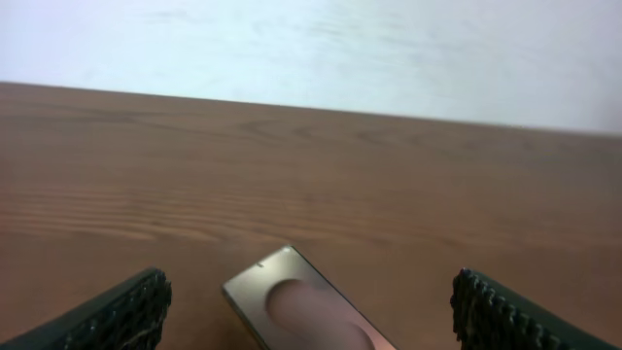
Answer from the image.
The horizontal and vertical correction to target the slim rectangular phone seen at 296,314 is 0.013 meters to the left and 0.139 meters down.
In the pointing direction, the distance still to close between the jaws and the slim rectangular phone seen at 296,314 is 0.106 meters.
